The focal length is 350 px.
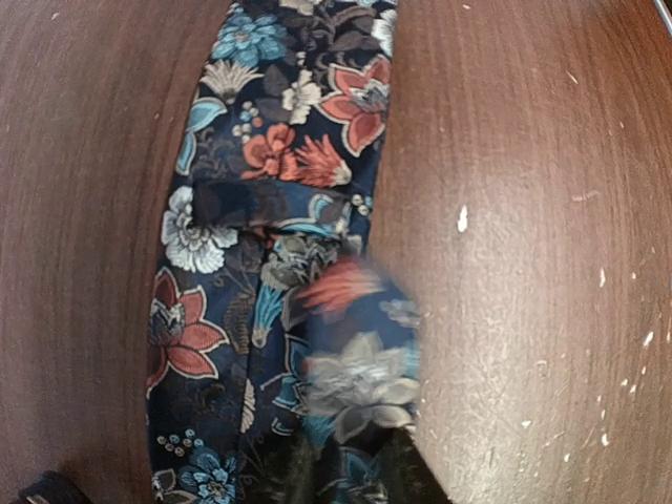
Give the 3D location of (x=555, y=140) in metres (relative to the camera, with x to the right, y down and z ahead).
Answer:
(0.084, -0.049, 0.118)

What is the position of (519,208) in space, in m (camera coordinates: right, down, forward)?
(0.062, -0.019, 0.114)

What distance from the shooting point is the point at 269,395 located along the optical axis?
0.319ft

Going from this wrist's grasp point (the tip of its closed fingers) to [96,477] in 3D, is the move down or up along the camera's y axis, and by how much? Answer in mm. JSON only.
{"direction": "down", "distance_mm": 31}

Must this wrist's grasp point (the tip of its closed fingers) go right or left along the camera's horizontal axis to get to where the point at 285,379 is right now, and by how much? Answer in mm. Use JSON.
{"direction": "left", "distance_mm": 19}

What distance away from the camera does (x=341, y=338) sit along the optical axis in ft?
0.281

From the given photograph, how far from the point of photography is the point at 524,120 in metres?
0.118

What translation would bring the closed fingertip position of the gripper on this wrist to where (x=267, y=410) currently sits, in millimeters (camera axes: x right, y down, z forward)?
(-24, -9, 3)

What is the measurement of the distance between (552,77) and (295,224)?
13.0cm

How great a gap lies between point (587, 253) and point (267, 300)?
0.117 m

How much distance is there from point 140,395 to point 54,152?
10.5 centimetres

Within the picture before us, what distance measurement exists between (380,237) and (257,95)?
0.206 ft

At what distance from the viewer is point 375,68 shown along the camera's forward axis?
0.348ft

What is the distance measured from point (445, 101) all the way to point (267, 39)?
0.070 meters

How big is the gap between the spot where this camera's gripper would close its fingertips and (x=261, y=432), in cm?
2.6

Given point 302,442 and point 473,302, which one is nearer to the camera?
point 302,442

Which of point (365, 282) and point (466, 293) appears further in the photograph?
point (466, 293)

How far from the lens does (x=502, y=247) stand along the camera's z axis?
0.369 ft

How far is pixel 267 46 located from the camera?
10.9 cm

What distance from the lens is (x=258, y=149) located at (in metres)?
0.106

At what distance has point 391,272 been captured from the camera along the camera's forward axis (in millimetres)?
110

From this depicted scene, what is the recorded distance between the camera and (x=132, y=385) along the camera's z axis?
102 millimetres

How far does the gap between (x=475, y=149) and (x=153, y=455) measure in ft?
0.488

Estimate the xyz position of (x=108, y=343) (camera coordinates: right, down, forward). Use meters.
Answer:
(-0.083, 0.028, 0.103)
